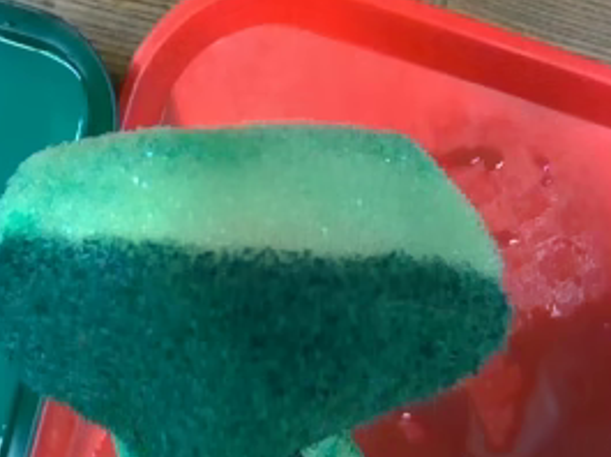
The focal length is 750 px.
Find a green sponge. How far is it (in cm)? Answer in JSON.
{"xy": [250, 271], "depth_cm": 6.6}
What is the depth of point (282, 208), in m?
0.069
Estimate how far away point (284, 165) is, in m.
0.072
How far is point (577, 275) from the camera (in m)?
0.241
